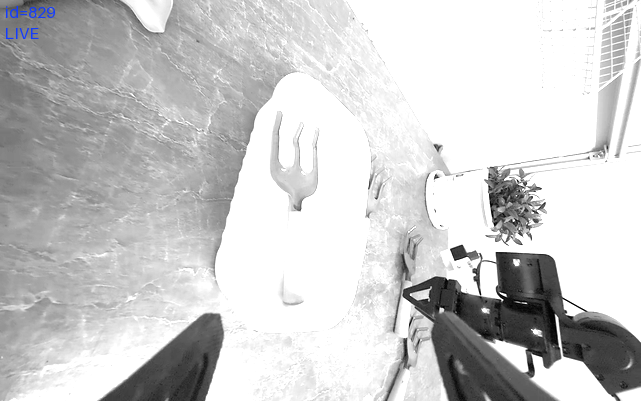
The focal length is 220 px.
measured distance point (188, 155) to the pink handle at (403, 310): 44.7 centimetres.
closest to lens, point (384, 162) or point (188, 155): Point (188, 155).
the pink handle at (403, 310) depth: 44.9 centimetres.
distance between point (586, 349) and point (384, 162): 36.3 centimetres.
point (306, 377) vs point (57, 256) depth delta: 13.5 centimetres.
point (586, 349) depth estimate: 25.0 centimetres.
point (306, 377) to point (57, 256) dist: 27.7 centimetres.
